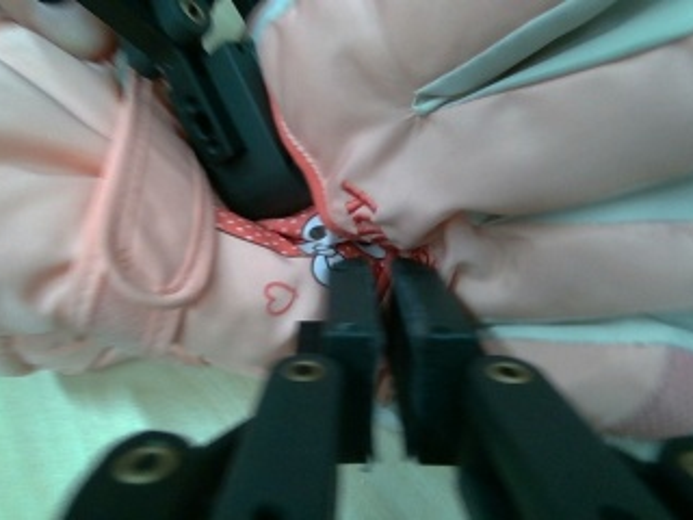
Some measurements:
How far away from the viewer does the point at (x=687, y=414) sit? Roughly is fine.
84mm
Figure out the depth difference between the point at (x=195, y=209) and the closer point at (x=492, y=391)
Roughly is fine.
32mm
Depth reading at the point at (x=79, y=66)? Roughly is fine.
89mm
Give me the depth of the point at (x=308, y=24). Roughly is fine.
99mm
